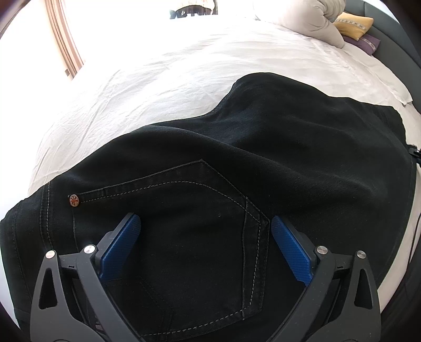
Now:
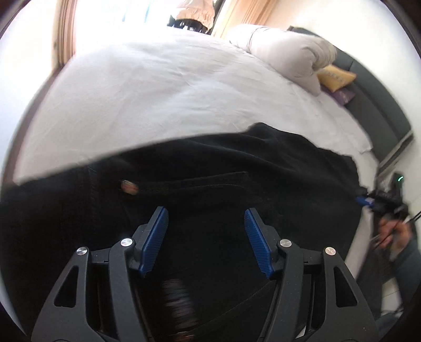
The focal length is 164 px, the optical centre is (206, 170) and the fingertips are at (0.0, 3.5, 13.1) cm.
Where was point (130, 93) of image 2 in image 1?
[103, 102]
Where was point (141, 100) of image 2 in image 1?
[112, 104]
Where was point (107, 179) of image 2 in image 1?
[60, 196]
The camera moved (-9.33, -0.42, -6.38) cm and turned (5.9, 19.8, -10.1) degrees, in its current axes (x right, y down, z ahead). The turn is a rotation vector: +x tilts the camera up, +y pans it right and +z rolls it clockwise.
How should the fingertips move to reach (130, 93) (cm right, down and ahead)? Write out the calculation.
In image 1: (103, 102)
Lens distortion: too large to triangulate
Depth by eye ≈ 22.8 cm
Right of the camera ≈ -12.6 cm
Down from the camera ≈ -12.7 cm
Offset = (right, down, depth) − fingertips = (-12.6, -12.7, 22.8) − (0.0, 3.5, 13.1) = (-12.6, -16.2, 9.7) cm
Would the fingertips close on that exact spot? no
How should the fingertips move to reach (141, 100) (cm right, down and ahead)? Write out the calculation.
In image 1: (112, 104)
Lens distortion: too large to triangulate
Depth by eye ≈ 22.7 cm
Right of the camera ≈ -10.2 cm
Down from the camera ≈ -11.1 cm
Offset = (right, down, depth) − fingertips = (-10.2, -11.1, 22.7) − (0.0, 3.5, 13.1) = (-10.2, -14.6, 9.6) cm
Would the fingertips close on that exact spot? no
